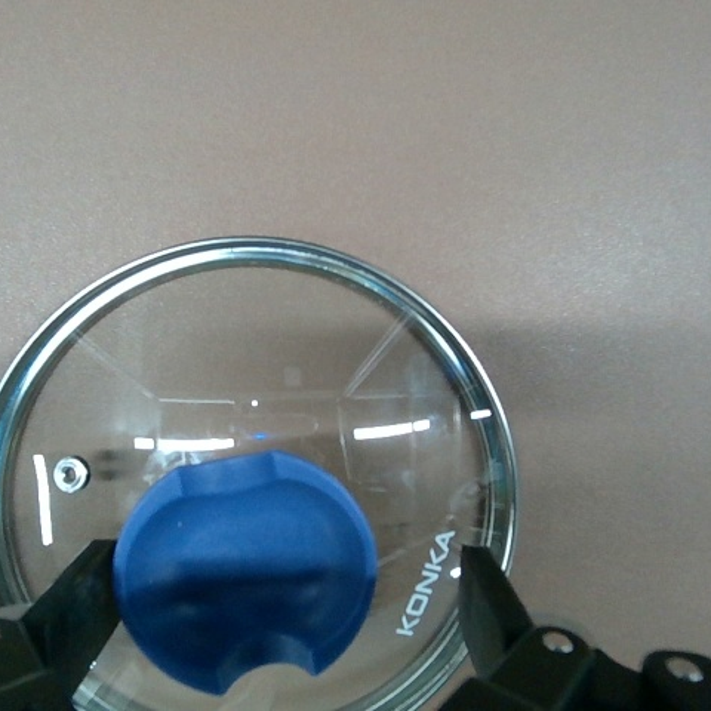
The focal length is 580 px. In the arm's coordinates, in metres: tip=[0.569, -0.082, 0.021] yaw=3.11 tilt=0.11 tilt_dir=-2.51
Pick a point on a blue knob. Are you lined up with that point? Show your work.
Blue knob: at (245, 569)
Where the gripper would land: (291, 578)
Offset right in the picture: about -0.011 m
Offset up in the picture: about 0.015 m
Picture right, in the arm's axes = (cos(yaw), sin(yaw)) = (cos(3.11), sin(3.11)) = (-1.000, 0.032)
Picture up, in the arm's axes = (-sin(yaw), cos(yaw)) = (-0.032, -1.000)
Move = offset right * picture right + offset up * picture up = -0.011 * (-1.000, 0.032) + 0.015 * (-0.032, -1.000) = (0.011, -0.015) m
New position = tip + move = (0.569, -0.082) + (0.011, -0.015) = (0.580, -0.097) m
Length of the move = sqrt(0.011^2 + (-0.015)^2) = 0.019 m
Lined up (within 0.02 m)? 0.019 < 0.02, so yes
